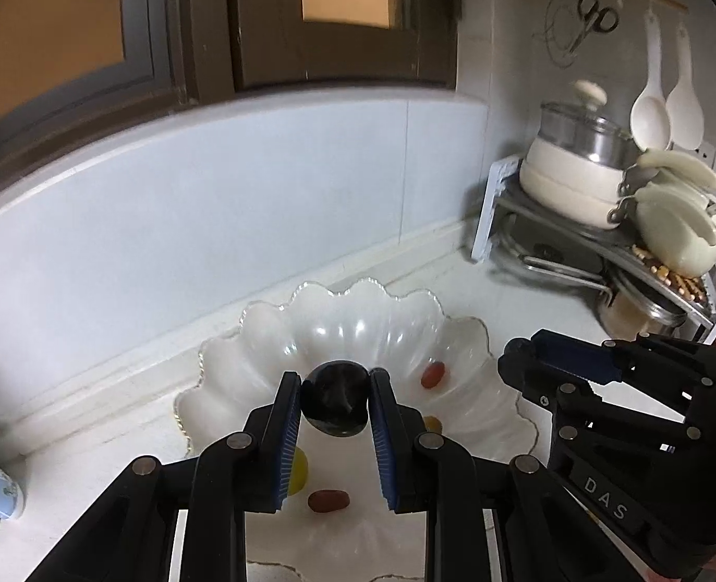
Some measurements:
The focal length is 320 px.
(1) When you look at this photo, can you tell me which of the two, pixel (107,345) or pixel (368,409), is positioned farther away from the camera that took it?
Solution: pixel (107,345)
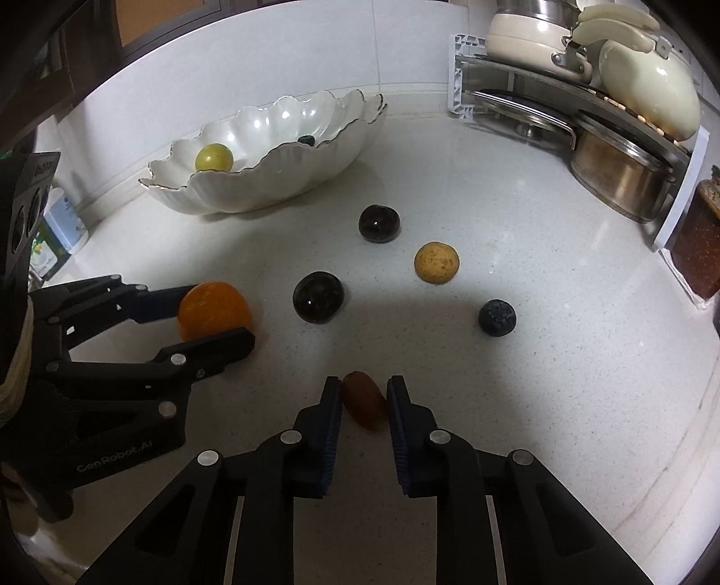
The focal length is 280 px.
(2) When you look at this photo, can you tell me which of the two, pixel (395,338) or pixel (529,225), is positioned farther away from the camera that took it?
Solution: pixel (529,225)
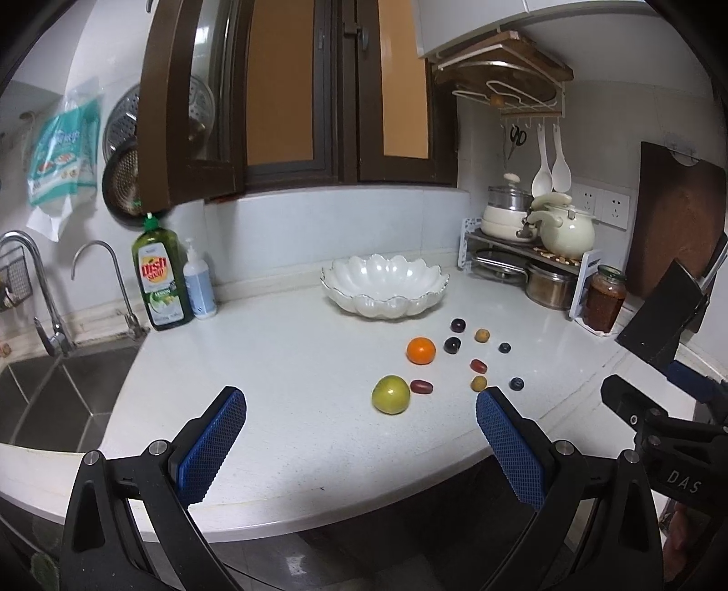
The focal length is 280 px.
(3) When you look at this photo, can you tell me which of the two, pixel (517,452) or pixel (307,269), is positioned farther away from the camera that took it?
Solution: pixel (307,269)
